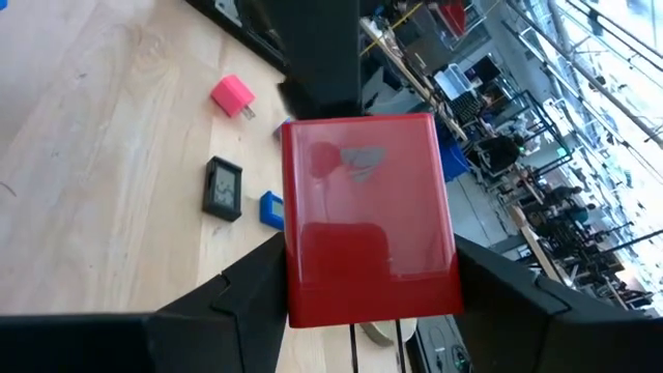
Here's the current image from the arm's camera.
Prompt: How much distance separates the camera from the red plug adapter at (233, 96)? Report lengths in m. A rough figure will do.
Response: ~0.40 meters

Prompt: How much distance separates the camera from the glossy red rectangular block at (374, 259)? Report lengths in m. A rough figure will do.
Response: ~0.09 meters

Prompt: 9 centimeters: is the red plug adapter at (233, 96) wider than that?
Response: no

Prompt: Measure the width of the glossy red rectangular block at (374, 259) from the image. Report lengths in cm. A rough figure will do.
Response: ~4 centimeters

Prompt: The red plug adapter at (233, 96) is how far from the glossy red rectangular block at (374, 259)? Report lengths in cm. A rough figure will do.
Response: ~37 centimeters

